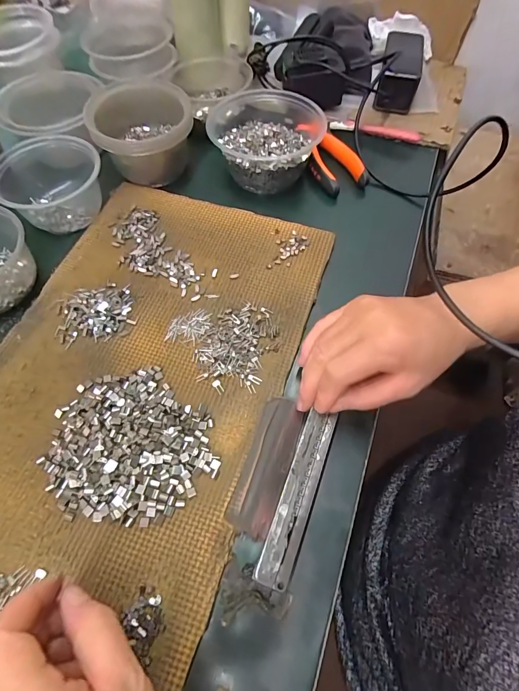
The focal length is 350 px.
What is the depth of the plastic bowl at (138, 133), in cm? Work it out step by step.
Edge pixels: (84, 122), (193, 122)
True size ~ 13.0 cm
Size in pixels = 193 - 84 = 109 px
Distance = focal length * true size / size in pixels = 350 * 13.0 / 109 = 41.7 cm
